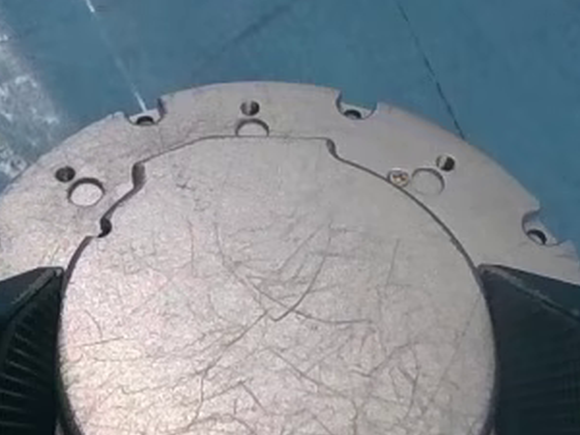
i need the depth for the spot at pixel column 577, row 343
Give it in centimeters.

about 8.4cm

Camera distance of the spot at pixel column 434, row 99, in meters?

about 0.172m

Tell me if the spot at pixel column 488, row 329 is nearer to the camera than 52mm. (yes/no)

no

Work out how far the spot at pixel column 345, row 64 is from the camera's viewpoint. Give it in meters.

about 0.170m

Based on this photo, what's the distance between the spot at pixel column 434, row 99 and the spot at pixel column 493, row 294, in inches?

about 3.0in

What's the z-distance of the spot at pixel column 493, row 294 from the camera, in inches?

about 4.1in

